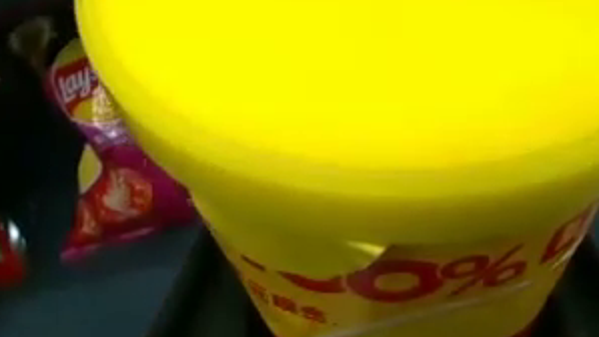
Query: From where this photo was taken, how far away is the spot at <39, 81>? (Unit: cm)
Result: 52.1cm
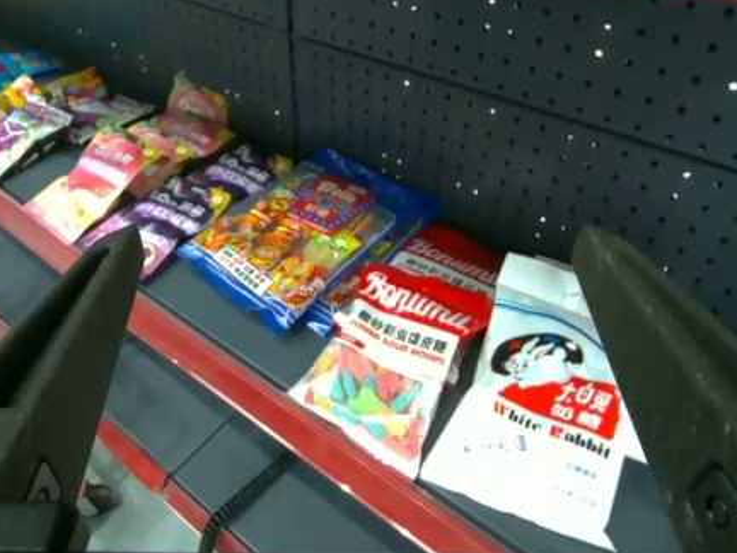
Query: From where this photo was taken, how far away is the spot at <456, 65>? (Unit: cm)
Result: 54.2cm
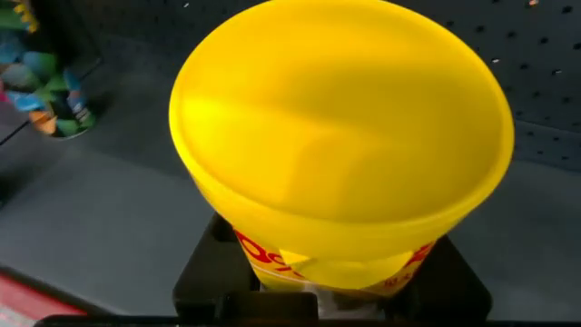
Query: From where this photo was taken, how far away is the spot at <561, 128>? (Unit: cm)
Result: 29.6cm
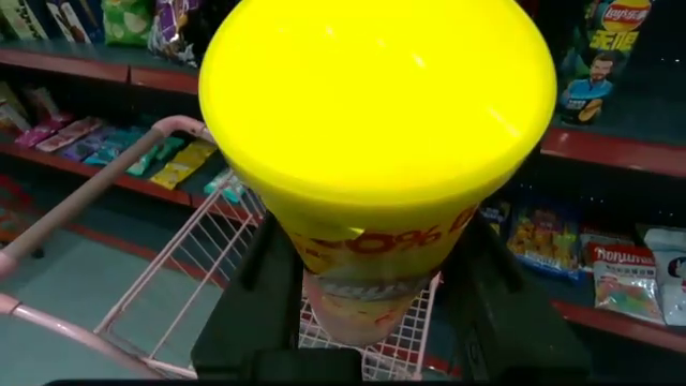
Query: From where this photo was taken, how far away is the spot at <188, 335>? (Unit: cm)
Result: 123.1cm
